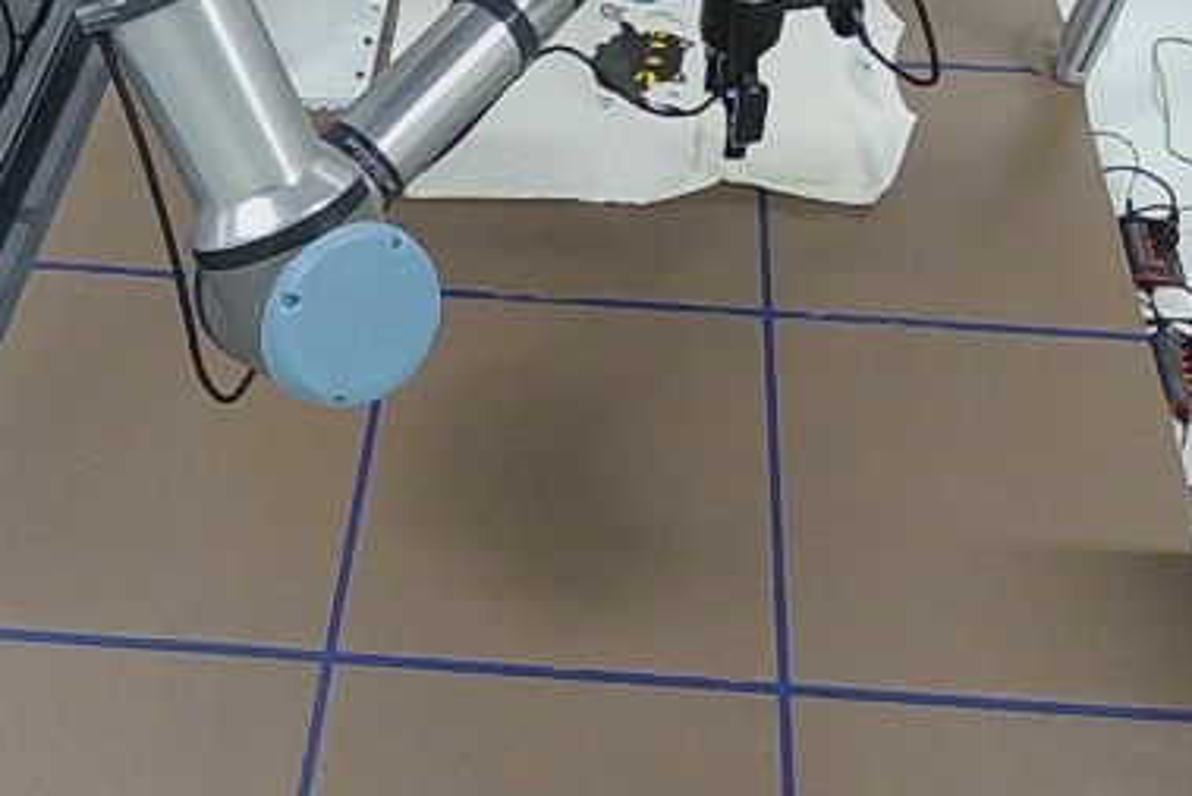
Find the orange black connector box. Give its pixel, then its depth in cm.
(1155, 253), 138.0 cm
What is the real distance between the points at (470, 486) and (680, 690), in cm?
27.5
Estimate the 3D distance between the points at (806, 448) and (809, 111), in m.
0.465
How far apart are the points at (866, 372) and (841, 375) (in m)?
0.026
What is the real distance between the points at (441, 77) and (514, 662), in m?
0.504
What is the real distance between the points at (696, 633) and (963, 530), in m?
0.278
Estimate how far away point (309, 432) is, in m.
1.153
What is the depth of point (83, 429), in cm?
115.2
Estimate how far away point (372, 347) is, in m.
0.711
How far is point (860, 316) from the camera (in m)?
1.237
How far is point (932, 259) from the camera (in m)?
1.288
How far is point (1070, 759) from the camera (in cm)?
97.4
